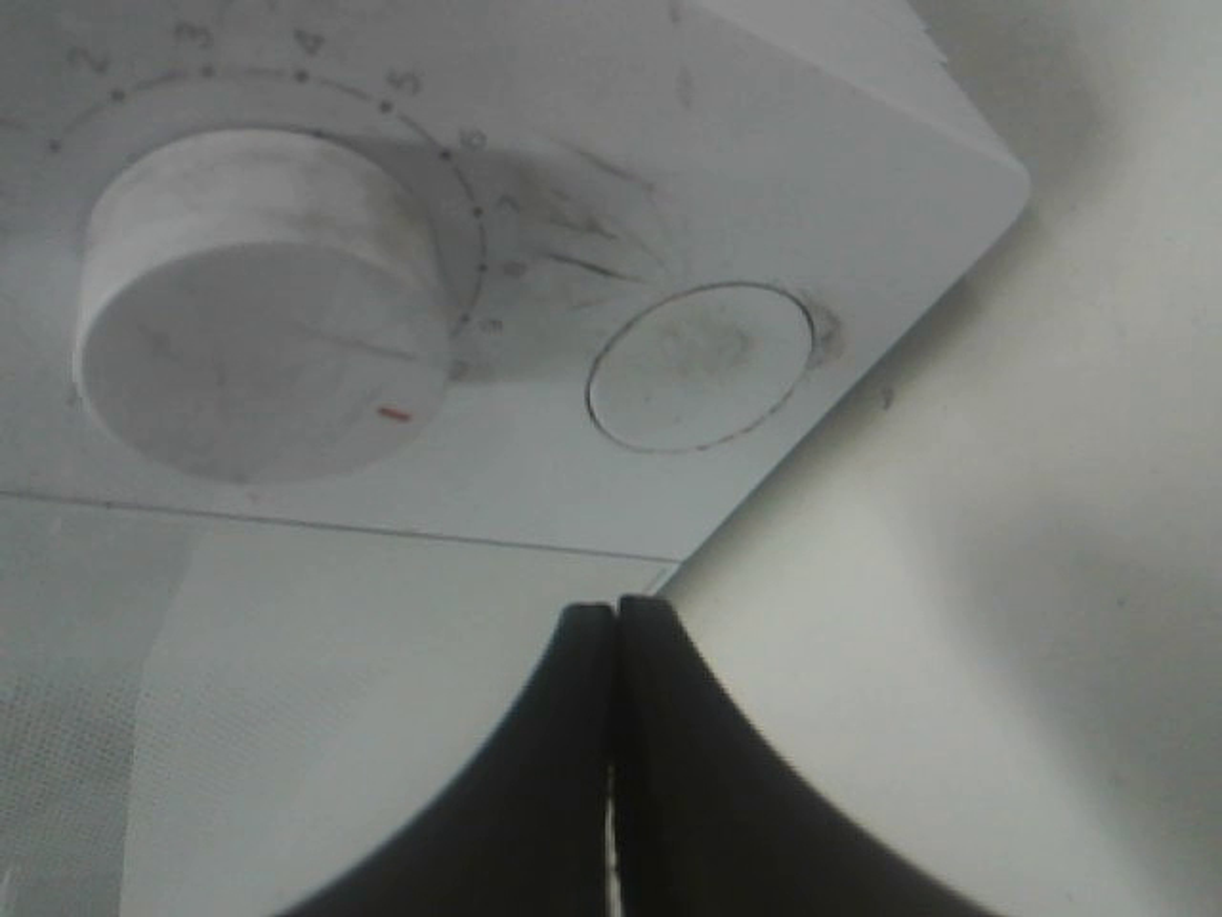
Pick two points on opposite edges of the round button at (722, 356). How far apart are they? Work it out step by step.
True span ~ 3.6 cm
Edge pixels: (595, 421), (810, 313)
Span in the image = sqrt((810 - 595)**2 + (421 - 313)**2) = 241 px
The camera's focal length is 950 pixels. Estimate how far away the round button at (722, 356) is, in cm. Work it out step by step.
Depth = focal length * true span / span in the image = 950 * 3.6 / 241 = 14.2 cm
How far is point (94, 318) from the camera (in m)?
0.091
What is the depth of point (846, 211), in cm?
12.9
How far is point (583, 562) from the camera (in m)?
0.178
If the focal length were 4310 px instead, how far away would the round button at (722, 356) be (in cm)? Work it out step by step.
Depth = focal length * true span / span in the image = 4310 * 3.6 / 241 = 64.4 cm
